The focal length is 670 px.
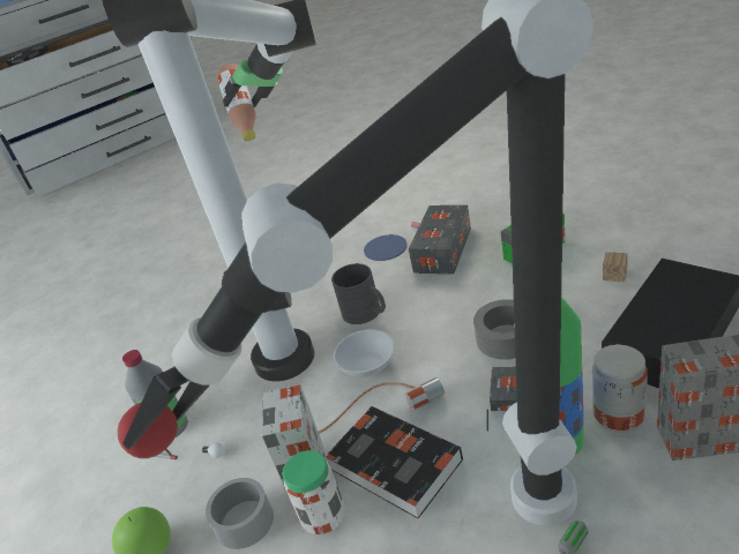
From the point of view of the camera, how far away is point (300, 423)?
38.28 inches

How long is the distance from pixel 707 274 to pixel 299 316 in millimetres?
785

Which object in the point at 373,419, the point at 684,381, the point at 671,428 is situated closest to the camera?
the point at 684,381

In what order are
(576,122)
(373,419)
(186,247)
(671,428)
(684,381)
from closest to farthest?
(684,381), (671,428), (373,419), (186,247), (576,122)

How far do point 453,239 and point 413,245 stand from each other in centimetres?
8.4

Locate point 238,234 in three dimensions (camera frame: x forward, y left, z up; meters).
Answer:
(1.112, 0.217, 0.070)

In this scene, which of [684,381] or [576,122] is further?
[576,122]

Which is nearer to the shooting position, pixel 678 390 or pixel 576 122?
pixel 678 390

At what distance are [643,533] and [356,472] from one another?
1.343ft

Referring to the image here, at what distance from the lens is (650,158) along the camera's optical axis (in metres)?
1.66

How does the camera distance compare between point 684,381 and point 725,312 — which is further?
point 725,312

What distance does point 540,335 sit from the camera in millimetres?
752

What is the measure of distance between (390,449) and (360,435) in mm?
60

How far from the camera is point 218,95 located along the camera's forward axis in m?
2.74

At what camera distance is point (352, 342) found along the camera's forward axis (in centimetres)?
128.8

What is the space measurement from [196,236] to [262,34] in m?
0.74

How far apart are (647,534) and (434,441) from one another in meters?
0.32

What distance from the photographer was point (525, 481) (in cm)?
92.3

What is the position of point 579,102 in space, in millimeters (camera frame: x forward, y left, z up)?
(1996, -621, 519)

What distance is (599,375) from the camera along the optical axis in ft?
3.24

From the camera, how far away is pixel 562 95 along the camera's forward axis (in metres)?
0.61

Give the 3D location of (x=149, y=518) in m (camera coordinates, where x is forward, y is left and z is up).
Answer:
(0.988, 0.323, -0.355)

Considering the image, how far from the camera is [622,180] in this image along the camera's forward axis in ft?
5.25
